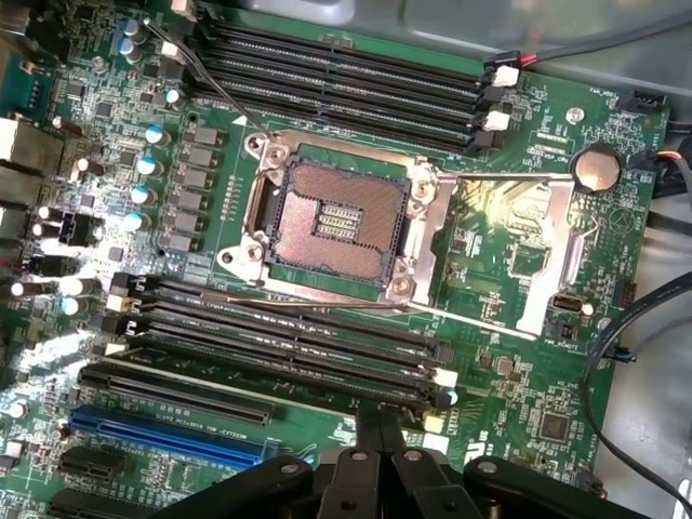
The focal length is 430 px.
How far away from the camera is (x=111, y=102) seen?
0.674 ft

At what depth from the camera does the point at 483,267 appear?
0.664 ft

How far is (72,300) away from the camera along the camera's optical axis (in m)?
0.195

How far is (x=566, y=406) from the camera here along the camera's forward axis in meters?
0.200

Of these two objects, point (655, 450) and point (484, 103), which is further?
point (655, 450)

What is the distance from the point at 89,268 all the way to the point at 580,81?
253 mm

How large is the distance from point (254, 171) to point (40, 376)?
144mm

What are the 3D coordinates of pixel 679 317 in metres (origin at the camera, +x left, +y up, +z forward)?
(-0.168, -0.027, 0.211)

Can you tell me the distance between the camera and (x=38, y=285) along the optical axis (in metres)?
0.202

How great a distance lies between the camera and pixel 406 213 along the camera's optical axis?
20.1cm

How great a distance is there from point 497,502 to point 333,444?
0.390 feet

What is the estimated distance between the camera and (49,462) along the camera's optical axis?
20.3cm

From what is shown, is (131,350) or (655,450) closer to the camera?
(131,350)

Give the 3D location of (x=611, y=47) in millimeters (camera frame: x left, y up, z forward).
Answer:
(-110, 90, 174)

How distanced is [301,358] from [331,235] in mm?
59

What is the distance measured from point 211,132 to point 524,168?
14.9cm

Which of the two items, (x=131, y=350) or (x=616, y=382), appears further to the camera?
(x=616, y=382)

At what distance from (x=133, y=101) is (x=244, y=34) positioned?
63mm

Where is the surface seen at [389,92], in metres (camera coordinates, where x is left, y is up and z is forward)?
(-0.021, 0.082, 0.202)

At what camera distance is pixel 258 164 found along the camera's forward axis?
19.9cm

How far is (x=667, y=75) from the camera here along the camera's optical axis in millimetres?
183
